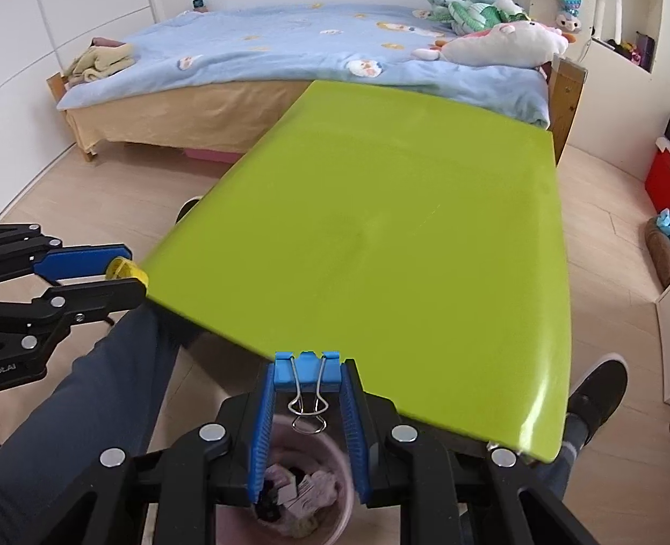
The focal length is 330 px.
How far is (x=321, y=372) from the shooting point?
118 millimetres

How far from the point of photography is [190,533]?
40 millimetres

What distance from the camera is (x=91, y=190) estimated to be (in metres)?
1.16

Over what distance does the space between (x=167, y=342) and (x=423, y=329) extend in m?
0.42

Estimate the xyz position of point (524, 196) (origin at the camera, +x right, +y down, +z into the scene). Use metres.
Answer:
(0.258, -0.104, 0.388)

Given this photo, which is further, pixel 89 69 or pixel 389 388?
pixel 89 69

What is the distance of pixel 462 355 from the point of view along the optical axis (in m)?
0.26

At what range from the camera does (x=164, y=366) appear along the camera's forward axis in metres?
0.46

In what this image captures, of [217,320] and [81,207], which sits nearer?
[217,320]

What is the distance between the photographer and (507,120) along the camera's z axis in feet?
1.72

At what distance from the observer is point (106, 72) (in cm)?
95.9

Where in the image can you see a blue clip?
[305, 370]

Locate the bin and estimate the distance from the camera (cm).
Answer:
(283, 504), 44.7 cm

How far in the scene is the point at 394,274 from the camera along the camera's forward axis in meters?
0.31

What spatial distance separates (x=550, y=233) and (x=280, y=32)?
1190 millimetres

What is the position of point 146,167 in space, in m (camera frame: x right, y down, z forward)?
(-0.797, -0.467, 1.205)

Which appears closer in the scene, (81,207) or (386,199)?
(386,199)

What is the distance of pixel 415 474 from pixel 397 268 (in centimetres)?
26.1

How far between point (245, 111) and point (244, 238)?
24.32 inches
